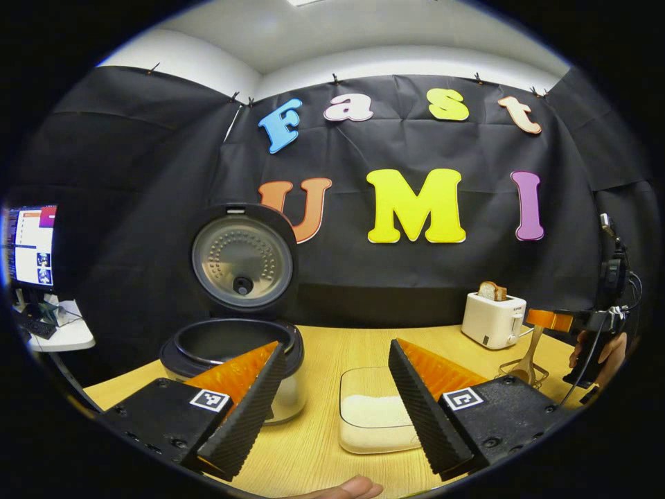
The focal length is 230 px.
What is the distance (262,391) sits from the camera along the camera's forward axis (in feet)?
0.280

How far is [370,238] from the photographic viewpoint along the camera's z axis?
2.371 feet

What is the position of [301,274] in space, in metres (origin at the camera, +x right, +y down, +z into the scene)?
(-0.111, 0.103, 0.777)

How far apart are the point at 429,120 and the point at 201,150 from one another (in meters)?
1.008

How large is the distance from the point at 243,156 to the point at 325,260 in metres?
0.677

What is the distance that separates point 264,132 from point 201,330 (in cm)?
99.6

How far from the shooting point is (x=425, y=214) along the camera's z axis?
0.660 metres

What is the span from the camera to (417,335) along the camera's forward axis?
0.612 m

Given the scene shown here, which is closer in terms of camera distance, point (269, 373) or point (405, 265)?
point (269, 373)

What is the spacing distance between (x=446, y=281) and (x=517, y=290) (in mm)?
291

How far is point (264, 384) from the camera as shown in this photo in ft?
0.295

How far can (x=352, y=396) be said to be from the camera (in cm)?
32.1

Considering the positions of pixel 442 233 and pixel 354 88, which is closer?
pixel 442 233

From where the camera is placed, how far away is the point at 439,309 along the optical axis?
65.7 cm

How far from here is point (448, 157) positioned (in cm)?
62.8

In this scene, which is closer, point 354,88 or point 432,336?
point 432,336

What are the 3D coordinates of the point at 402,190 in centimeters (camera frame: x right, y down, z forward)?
(23.2, -22.4, 68.6)
